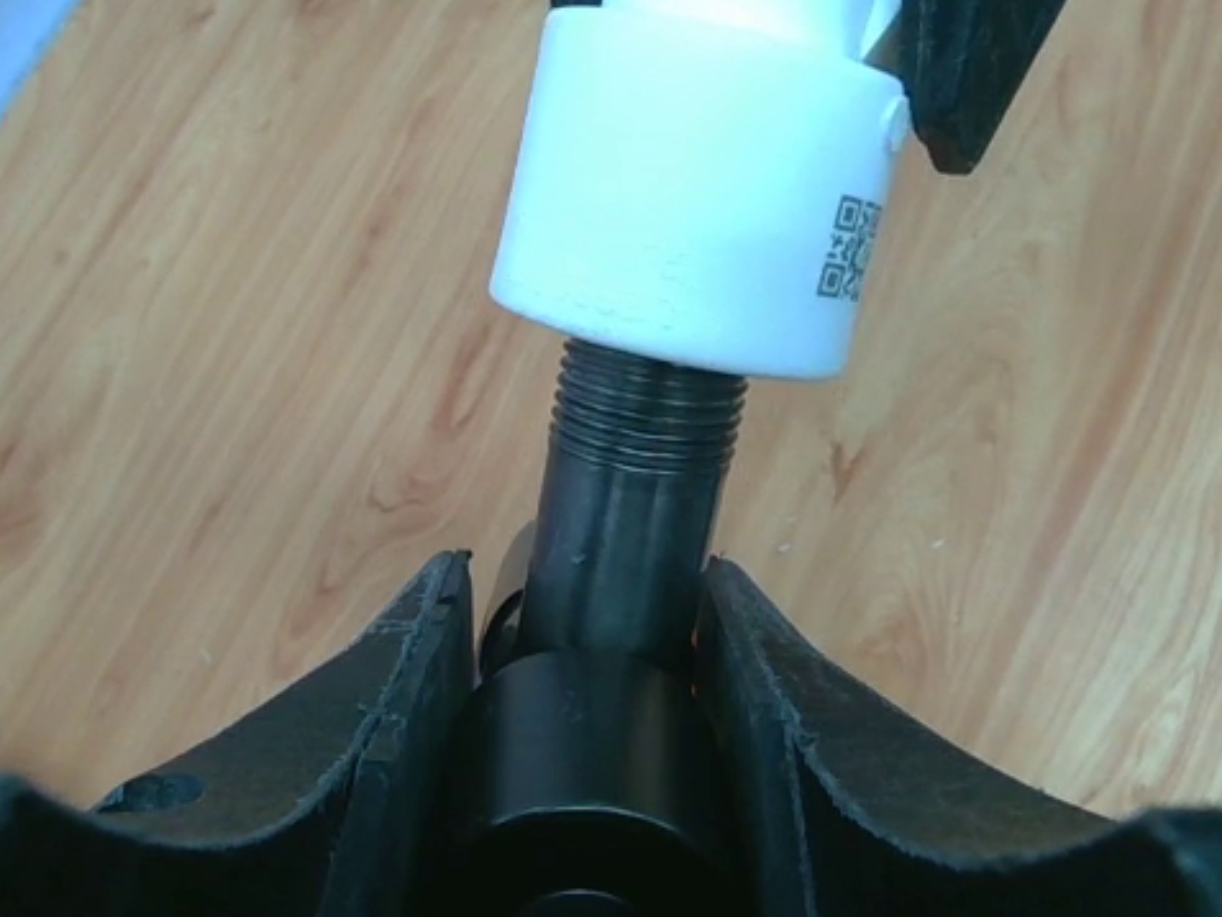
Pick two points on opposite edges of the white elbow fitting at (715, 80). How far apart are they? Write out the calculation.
Real size ≈ 3.4 cm
Opposite edges: (540, 45), (906, 120)
Apparent size = sqrt((906 - 540)^2 + (120 - 45)^2) = 374 px
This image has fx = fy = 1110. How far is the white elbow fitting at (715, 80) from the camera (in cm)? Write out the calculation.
Depth = focal length * real size / apparent size = 1110 * 3.4 / 374 = 10.1 cm
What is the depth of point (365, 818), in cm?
7.5
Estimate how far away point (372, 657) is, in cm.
10.4
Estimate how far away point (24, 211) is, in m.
0.576
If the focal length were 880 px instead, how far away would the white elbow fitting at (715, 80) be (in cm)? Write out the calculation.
Depth = focal length * real size / apparent size = 880 * 3.4 / 374 = 8.0 cm
